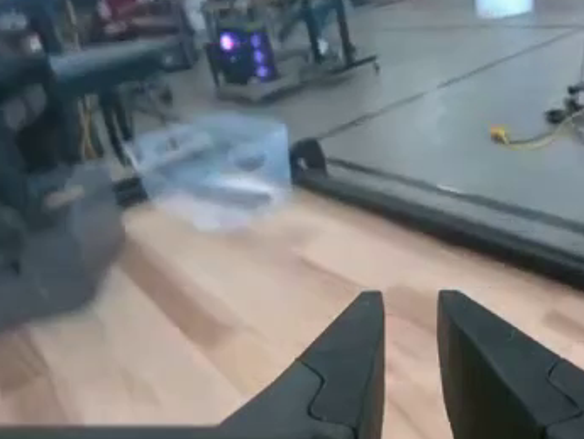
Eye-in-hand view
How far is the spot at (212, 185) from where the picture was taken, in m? Approximately 0.607 meters
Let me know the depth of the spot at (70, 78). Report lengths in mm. Approximately 1078 millimeters
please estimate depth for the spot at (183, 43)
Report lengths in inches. Approximately 180.7 inches
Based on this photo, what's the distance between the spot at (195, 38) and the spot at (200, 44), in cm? Approximately 6.5 centimeters
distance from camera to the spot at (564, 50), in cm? Approximately 393.4 centimeters
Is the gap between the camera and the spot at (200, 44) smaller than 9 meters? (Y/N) Y
